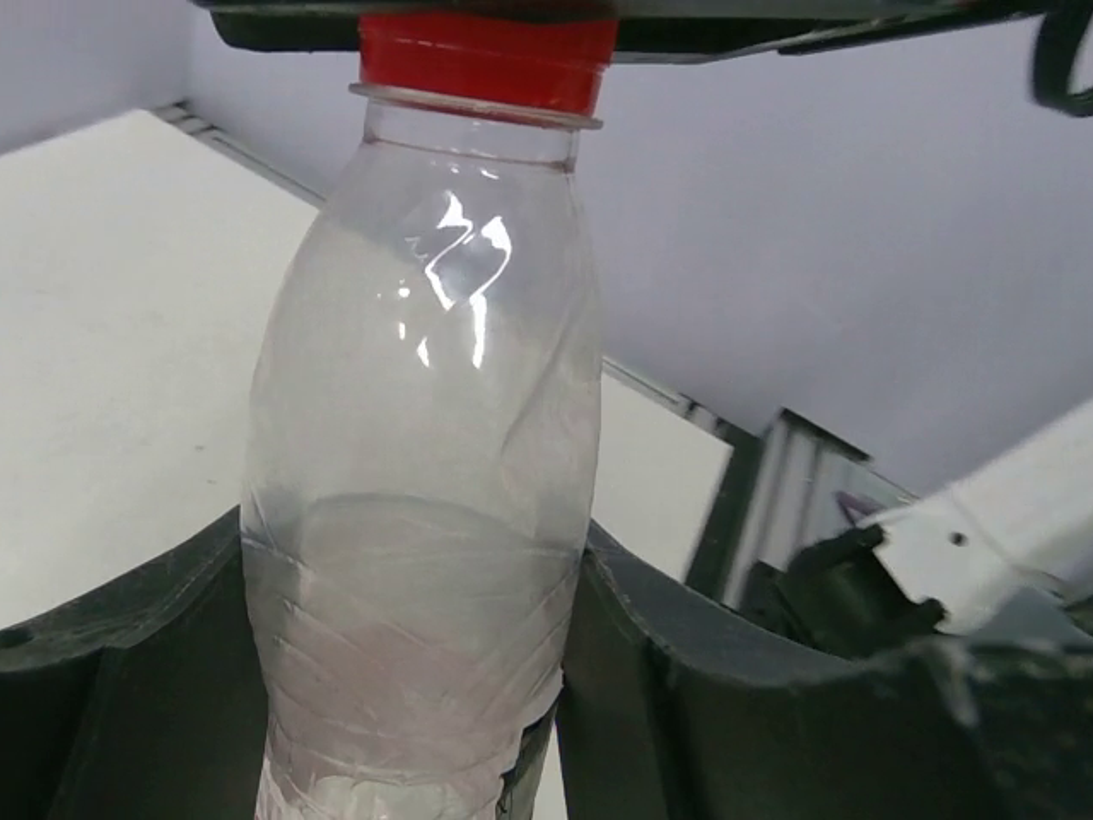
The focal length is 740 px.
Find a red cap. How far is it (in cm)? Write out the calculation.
Position in the image: (463, 55)
Opposite edges: (362, 56), (601, 68)
Size in pixels = √((601 − 362)² + (68 − 56)²) = 239 px
Physical size ≈ 2.8 cm
Depth = focal length × physical size / size in pixels = 740 × 2.8 / 239 = 8.7 cm
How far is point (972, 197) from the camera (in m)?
0.55
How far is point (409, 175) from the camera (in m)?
0.09
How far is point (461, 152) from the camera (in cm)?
8.5
